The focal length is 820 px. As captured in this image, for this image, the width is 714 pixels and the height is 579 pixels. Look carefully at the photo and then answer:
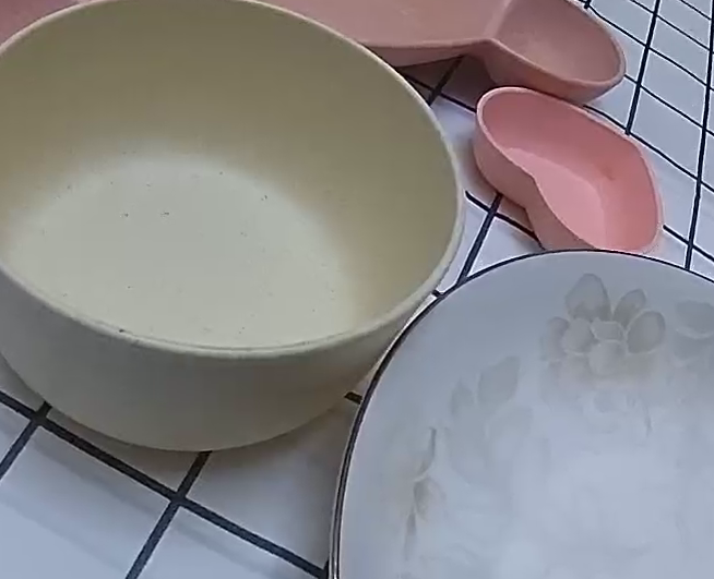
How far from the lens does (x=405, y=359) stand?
0.584 ft

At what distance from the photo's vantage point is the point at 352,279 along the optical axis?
21.6 centimetres

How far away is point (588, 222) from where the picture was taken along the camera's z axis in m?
0.286

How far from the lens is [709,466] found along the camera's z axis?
0.714 feet

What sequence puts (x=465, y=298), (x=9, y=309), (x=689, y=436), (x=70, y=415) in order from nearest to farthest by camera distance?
1. (x=9, y=309)
2. (x=70, y=415)
3. (x=465, y=298)
4. (x=689, y=436)

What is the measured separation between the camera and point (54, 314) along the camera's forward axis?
0.137 m

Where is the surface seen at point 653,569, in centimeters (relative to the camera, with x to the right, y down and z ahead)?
(7.9, 7.2, 19.6)

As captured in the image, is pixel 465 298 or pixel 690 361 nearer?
pixel 465 298

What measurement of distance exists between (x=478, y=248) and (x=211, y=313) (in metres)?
0.093

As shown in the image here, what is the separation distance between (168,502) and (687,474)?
0.466 feet

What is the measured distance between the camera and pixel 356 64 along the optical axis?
20.6 cm

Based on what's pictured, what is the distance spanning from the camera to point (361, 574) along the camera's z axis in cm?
15.0

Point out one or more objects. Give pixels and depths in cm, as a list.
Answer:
- white floral plate (617, 496): 20.5 cm

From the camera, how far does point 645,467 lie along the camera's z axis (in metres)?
0.212

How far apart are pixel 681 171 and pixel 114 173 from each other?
24.0cm

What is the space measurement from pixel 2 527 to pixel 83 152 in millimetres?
101

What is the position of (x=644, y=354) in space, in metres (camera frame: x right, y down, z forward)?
(0.081, 0.017, 0.221)

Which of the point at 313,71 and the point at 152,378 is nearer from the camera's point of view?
the point at 152,378
